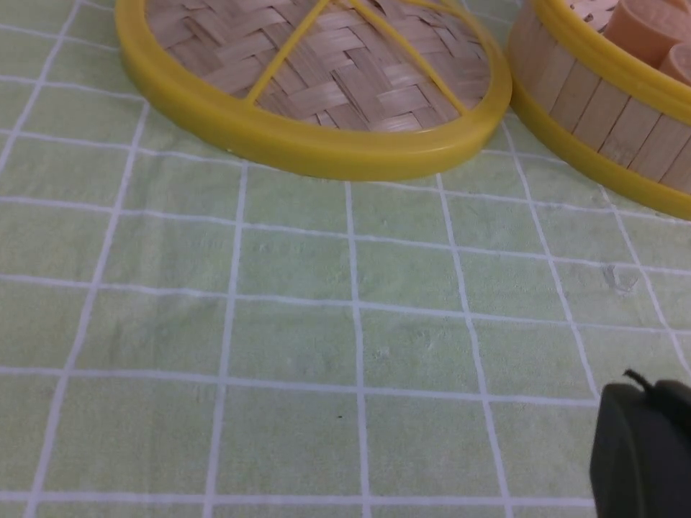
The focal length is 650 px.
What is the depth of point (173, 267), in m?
0.249
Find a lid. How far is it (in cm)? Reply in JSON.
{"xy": [381, 69], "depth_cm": 33.0}
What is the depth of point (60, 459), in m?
0.191
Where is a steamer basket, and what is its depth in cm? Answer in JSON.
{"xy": [339, 88], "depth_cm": 31.5}
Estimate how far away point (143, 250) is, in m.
0.250
